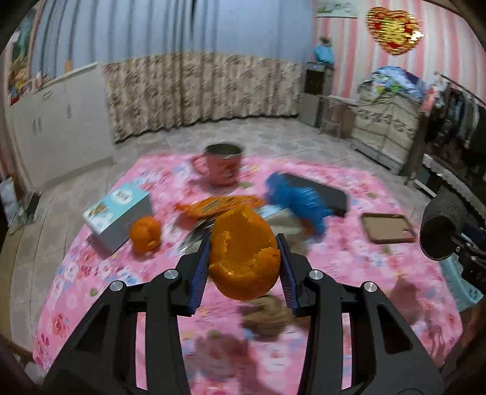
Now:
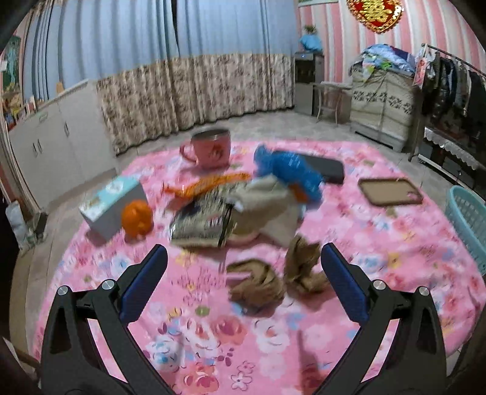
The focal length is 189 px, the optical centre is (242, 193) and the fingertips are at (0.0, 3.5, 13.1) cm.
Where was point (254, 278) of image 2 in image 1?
[264, 308]
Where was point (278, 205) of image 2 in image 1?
[291, 241]
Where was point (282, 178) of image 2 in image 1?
[296, 214]
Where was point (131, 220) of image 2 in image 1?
[142, 237]
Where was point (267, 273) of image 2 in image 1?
[277, 305]
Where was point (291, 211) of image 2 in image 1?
[301, 246]
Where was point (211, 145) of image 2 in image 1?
[225, 164]
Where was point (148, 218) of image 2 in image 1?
[158, 235]
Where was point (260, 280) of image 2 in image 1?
[270, 311]
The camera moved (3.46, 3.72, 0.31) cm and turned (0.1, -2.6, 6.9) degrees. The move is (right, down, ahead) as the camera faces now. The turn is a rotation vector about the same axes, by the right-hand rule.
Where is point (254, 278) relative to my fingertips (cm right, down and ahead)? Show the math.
Same point in image 1: (264, 308)
Lens distortion: too large to triangulate
Estimated depth ≈ 14.6 cm
Right of the camera ≈ 1.0 cm
Down from the camera ≈ 7.1 cm
Offset = (right, down, depth) − fingertips = (1.0, 7.1, 14.6) − (0.0, 3.5, 13.1) = (1.0, 3.6, 1.5) cm
Would the fingertips close on that exact spot? no
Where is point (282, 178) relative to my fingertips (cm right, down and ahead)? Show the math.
Same point in image 1: (296, 214)
Lens distortion: small
Corrected for the turn = (296, 214) rotated by (-0.1, 2.6, -6.9) degrees = (308, 207)
Disparity in y = 207 − 178 = 29 px
Pixels from centre = 207 − 193 = 14 px
Depth = (focal length × move down − pixels from centre × move ahead) ÷ disparity = (189 × 3.72 − 14 × 0.31) ÷ 29 = (703.08 − 4.34) ÷ 29 = 698.74 ÷ 29 = 24.1 cm
Right of the camera = (x − centre x) × depth ÷ focal length = (282 − 242) × 24.1 ÷ 189 = 5.1 cm
Down from the camera = (y − centre y) × depth ÷ focal length = (178 − 193) × 24.1 ÷ 189 = -1.9 cm
Offset = (right, down, depth) − fingertips = (5.1, -1.9, 24.1) − (0.0, 3.5, 13.1) = (5.1, -5.4, 11.0) cm
Would the fingertips close on that exact spot? no
